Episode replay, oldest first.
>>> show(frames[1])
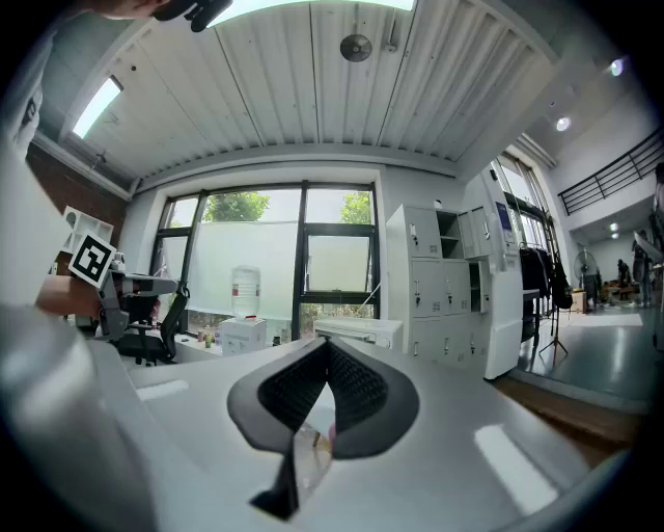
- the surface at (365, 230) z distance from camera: 1.81 m
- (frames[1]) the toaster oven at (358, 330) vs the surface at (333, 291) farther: the surface at (333, 291)
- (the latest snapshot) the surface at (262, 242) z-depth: 1.85 m
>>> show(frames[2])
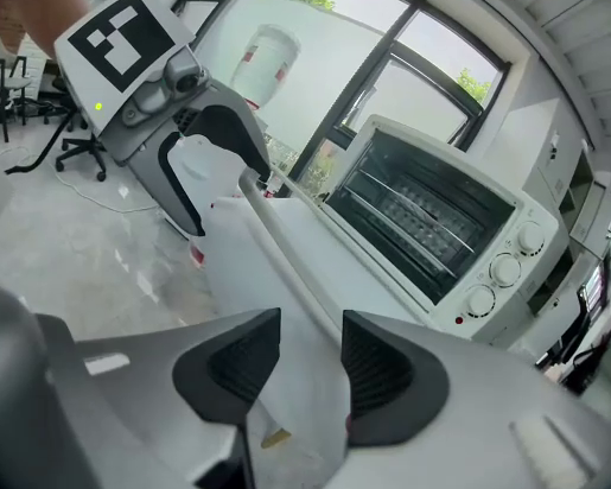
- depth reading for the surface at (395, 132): 0.29 m
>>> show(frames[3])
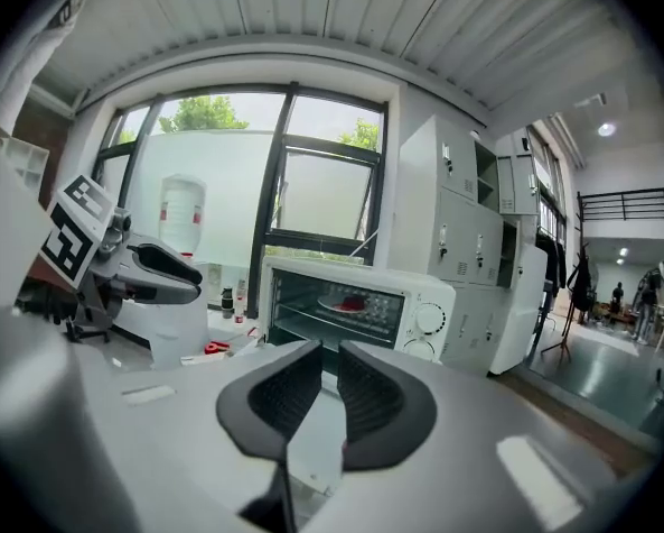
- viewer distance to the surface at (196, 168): 1.11 m
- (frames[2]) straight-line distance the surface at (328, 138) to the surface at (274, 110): 0.48 m
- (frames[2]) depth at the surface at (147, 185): 0.11 m
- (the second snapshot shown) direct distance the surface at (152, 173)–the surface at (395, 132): 0.38 m
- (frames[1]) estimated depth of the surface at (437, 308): 1.00 m
